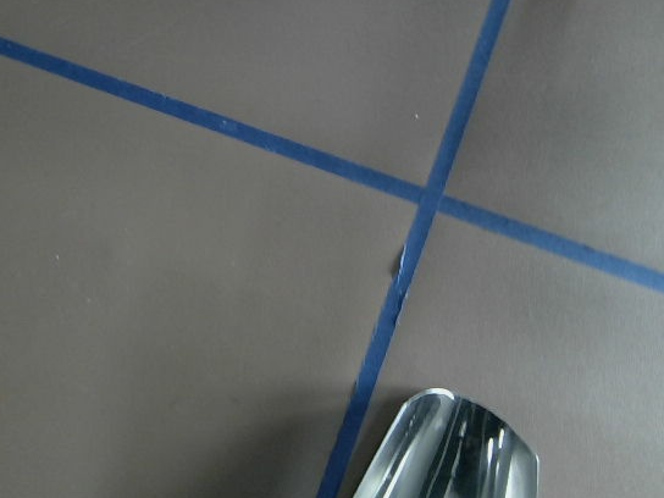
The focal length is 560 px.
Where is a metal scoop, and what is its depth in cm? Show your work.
Location: (452, 469)
Edge pixels: (374, 460), (537, 460)
Apparent size = 537 - 374 = 163 px
Real size ≈ 8.5 cm
Distance = focal length · real size / apparent size = 560 · 8.5 / 163 = 29.2 cm
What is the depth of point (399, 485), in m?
0.273
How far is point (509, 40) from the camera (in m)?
0.319
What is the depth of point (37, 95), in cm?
32.7
